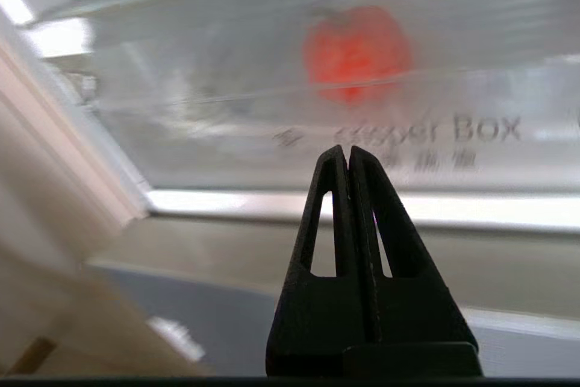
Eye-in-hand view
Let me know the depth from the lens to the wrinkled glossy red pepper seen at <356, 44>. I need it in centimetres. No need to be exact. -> 22 cm from the camera.
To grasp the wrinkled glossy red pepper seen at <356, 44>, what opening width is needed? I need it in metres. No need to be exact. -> Just about 0.06 m.
